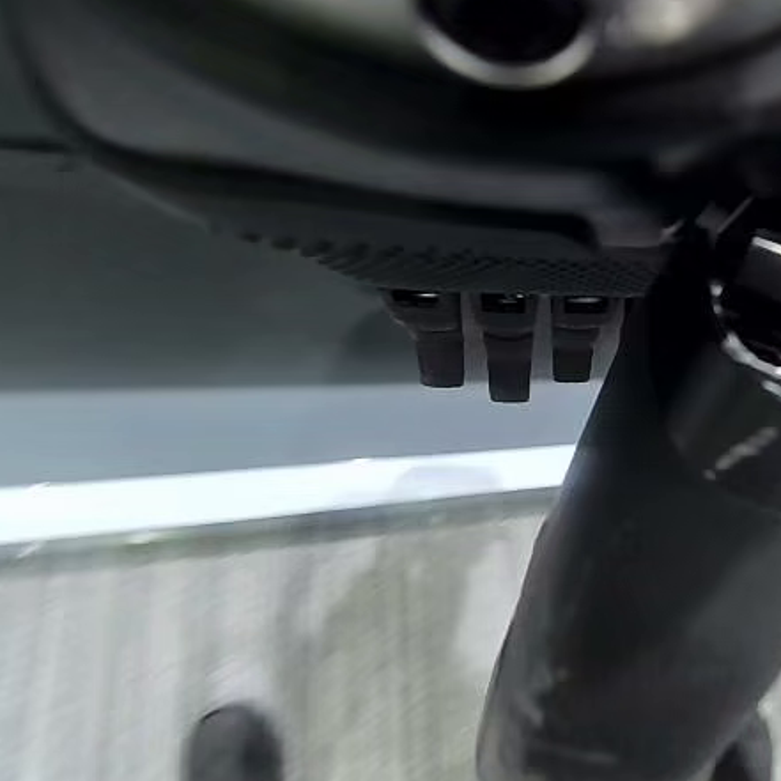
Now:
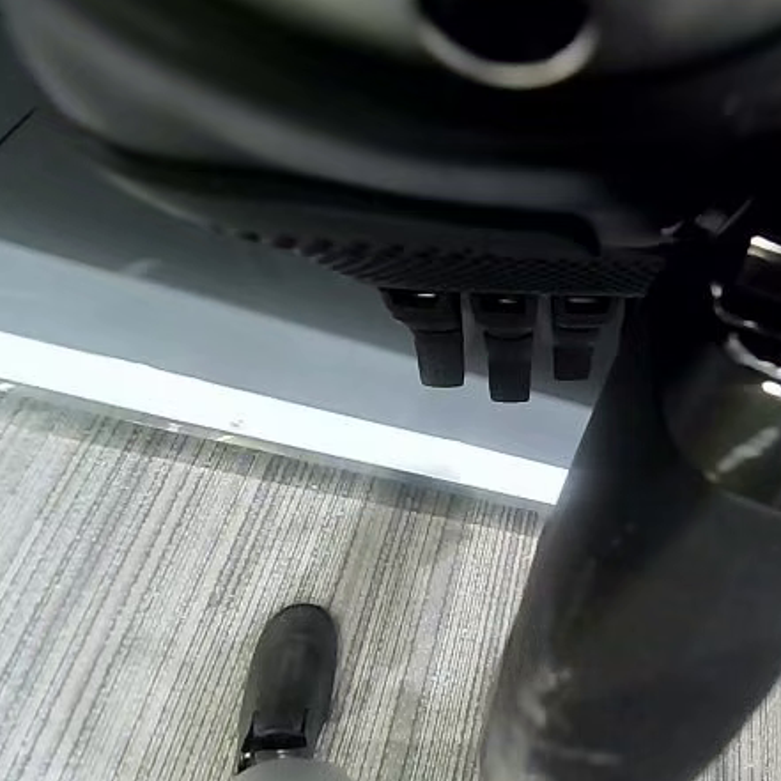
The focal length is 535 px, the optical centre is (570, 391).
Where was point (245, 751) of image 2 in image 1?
out of view
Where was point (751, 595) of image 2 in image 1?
on the gripper
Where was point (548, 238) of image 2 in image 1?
on the gripper
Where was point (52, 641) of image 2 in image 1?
out of view
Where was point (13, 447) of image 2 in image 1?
out of view
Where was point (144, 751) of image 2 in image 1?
out of view
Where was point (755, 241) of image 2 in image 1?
on the gripper
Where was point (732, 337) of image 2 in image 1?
on the gripper
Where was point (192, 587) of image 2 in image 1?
out of view
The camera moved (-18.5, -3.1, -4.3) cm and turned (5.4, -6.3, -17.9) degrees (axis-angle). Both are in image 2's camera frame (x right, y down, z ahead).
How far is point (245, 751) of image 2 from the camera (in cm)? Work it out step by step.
Same point in image 1: out of view, so can't triangulate
Depth ≈ 42.7 cm
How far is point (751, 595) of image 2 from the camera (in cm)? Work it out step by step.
Same point in image 1: it moves with the camera, so can't triangulate
Depth ≈ 6.2 cm
